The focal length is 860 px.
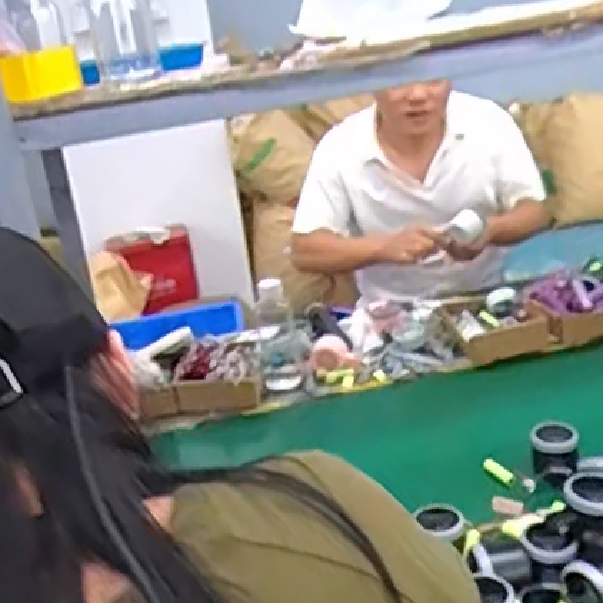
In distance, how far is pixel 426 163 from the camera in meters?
1.997

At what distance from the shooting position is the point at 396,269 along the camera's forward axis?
1992 millimetres

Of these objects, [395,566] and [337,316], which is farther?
[337,316]

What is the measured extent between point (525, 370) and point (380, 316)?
0.961 ft

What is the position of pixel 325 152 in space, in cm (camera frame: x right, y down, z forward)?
(5.6, -35.7, 204.7)

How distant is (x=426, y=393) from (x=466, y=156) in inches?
30.17

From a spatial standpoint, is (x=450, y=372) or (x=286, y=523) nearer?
(x=286, y=523)

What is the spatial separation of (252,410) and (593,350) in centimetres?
61.2

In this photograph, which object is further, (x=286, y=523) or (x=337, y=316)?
(x=337, y=316)

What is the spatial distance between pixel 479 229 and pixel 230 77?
3.672ft

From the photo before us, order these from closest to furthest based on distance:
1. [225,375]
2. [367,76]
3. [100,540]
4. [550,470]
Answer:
1. [100,540]
2. [367,76]
3. [550,470]
4. [225,375]

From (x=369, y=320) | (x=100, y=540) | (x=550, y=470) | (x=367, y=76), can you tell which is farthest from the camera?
(x=369, y=320)

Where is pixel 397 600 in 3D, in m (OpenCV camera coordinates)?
(0.049, 0.155, 0.460)

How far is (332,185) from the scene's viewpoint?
2027 millimetres

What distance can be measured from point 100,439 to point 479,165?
1678 millimetres

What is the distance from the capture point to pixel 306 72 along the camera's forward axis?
0.867 metres

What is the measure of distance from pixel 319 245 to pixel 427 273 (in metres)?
0.272

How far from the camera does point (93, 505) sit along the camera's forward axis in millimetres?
438

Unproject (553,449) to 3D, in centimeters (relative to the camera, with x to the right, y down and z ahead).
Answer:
(33.0, 19.3, 116.9)

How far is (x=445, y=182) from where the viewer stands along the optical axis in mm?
2040

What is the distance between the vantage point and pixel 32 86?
86.3cm

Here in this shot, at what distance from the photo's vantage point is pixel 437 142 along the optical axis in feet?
6.519

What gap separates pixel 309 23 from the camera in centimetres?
103.5
